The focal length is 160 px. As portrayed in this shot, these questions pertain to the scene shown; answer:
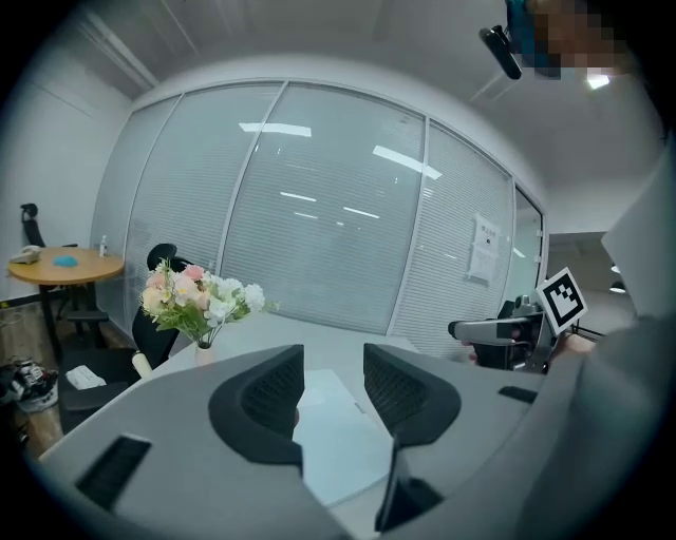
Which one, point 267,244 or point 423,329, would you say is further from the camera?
point 423,329

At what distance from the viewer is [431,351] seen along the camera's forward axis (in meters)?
1.082

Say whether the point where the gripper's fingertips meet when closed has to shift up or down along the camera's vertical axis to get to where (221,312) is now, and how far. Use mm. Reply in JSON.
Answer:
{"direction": "down", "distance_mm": 32}

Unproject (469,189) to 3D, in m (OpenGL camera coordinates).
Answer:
(1.075, 0.655, -1.014)

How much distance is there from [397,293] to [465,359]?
1072 millimetres

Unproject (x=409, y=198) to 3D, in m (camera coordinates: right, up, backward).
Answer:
(0.470, 0.466, -0.959)

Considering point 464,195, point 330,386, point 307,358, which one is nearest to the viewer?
point 330,386

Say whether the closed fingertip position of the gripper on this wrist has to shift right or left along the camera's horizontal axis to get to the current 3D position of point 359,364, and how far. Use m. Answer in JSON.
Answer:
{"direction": "right", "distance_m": 0.085}

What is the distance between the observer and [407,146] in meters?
0.929

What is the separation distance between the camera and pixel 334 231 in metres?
0.927

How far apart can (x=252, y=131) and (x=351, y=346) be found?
147.9 centimetres

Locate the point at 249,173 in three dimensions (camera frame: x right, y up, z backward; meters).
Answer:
(-0.550, 0.598, -0.839)

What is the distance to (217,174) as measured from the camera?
811 millimetres

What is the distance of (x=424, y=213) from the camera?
0.983 m

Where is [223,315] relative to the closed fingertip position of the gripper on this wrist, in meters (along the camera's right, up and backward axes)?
(-0.233, -0.039, -0.159)

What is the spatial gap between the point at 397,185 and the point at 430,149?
48.1cm

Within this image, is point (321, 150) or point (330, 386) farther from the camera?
point (321, 150)

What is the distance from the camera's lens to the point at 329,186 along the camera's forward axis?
2.954ft

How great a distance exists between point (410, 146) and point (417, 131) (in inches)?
7.64

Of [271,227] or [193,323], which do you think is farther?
[271,227]

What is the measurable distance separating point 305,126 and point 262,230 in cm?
76.6

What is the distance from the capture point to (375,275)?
3.198 ft

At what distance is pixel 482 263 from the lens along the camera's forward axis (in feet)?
3.512

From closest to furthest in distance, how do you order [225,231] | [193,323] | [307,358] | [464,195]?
[193,323]
[307,358]
[225,231]
[464,195]

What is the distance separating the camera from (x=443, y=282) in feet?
3.422

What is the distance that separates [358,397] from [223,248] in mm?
1024

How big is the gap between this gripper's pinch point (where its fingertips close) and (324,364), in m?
0.575
